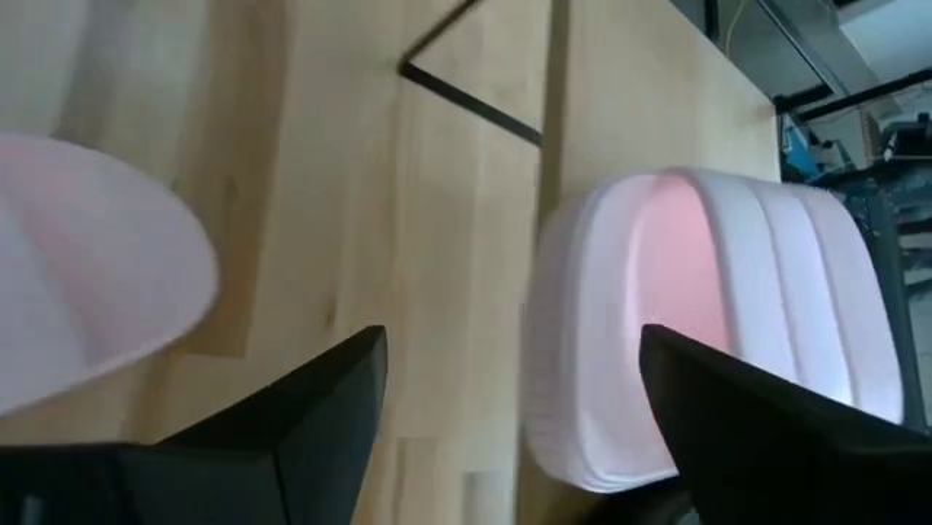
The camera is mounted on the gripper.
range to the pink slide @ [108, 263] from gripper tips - 0.157m.
